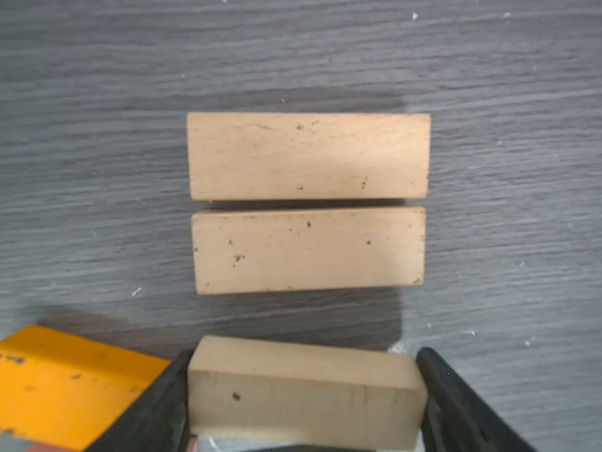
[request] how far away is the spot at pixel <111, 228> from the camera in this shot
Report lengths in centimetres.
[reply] 9.6
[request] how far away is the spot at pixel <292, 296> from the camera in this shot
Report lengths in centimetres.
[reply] 10.4
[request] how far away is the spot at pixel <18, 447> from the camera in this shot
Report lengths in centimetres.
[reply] 10.8
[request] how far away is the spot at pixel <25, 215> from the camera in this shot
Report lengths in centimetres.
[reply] 9.5
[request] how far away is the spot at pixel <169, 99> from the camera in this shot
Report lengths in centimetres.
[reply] 9.0
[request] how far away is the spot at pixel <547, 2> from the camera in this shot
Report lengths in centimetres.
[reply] 9.1
